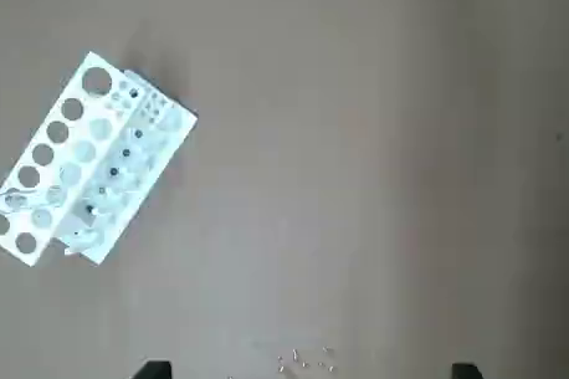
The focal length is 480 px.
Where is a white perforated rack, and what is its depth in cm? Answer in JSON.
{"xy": [109, 136], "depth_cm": 48.0}
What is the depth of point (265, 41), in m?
0.562
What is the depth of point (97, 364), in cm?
60.7
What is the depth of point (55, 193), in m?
0.488
